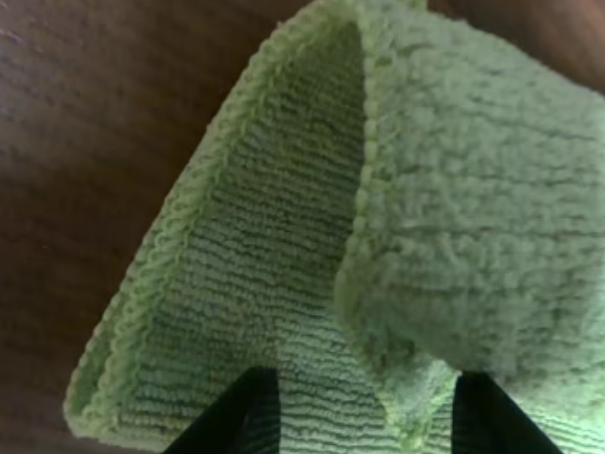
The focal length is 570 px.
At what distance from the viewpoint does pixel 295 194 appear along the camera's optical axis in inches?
3.78

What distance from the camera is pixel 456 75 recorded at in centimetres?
7.7

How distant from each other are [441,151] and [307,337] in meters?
0.045

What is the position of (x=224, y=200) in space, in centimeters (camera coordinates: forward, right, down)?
(9.2, -1.2, -0.4)

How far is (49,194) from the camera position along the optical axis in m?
0.093

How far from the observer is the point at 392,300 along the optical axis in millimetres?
77

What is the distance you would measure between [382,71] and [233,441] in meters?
0.050

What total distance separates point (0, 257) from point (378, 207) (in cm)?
6.1

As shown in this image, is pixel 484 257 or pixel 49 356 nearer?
pixel 484 257

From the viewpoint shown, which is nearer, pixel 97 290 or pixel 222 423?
pixel 222 423

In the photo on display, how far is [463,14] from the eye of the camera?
11.4 cm

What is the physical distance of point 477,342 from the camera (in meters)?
0.084

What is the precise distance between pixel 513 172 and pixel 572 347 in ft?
0.113

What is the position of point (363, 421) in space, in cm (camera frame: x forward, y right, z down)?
(11.2, 1.2, 3.8)

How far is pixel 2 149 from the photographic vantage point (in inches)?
3.50

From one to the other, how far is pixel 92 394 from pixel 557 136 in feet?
0.278

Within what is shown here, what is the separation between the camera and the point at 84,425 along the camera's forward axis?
0.300 ft

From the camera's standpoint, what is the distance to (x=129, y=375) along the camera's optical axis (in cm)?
9.0

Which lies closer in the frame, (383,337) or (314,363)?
(383,337)

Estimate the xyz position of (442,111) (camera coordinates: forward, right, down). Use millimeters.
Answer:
(75, 19, -16)

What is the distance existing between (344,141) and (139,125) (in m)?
0.034
